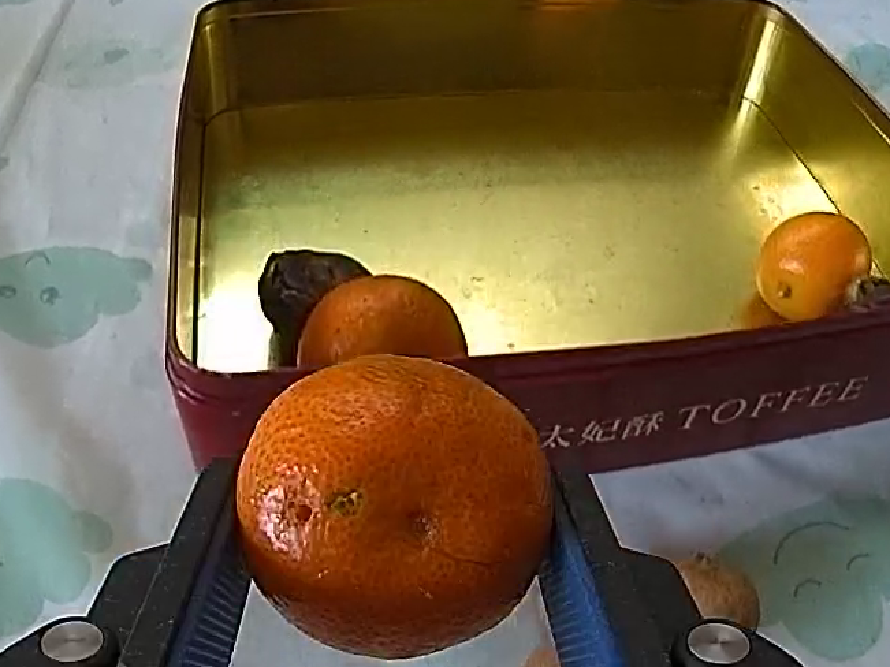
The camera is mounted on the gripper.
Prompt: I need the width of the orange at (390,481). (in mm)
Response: 39 millimetres

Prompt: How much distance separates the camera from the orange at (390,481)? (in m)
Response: 0.10 metres

